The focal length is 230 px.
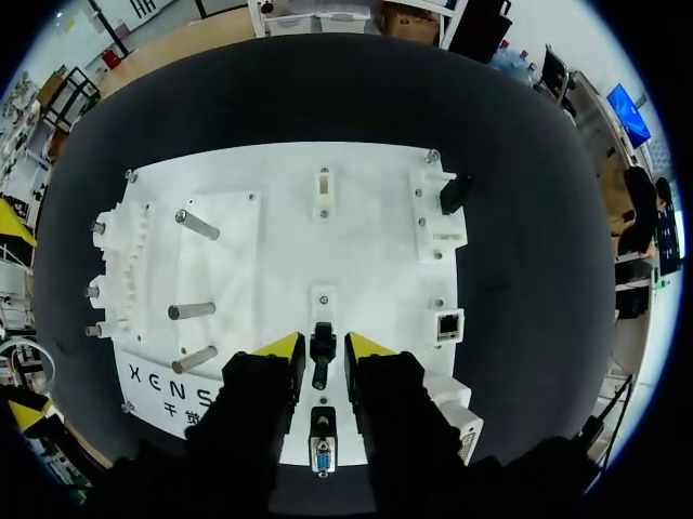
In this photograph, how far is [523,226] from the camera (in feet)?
0.525

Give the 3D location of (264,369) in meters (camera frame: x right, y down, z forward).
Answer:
(-0.025, 0.043, 0.074)

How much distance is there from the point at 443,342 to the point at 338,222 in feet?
0.342

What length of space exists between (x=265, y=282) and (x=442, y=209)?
0.400 ft

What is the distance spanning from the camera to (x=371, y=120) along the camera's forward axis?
6.78 inches

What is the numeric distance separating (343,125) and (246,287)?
0.481ft

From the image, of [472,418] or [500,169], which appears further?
[500,169]

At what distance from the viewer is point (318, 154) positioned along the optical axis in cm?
16.0

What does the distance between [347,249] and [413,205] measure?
5.4 centimetres

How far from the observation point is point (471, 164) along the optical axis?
0.168m

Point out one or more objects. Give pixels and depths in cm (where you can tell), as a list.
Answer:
- Ethernet socket [449, 322]: 12.6 cm
- black connector block [454, 194]: 11.3 cm
- multi-pin socket [322, 455]
- small black plug [322, 344]: 10.2 cm

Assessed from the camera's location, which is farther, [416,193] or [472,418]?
[416,193]

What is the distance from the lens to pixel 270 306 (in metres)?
0.141

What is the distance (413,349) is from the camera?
13.8cm

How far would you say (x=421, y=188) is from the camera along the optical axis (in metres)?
0.137

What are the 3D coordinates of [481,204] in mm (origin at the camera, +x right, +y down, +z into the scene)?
(125, -41, 162)

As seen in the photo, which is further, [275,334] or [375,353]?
[275,334]

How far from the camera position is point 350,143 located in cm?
16.2
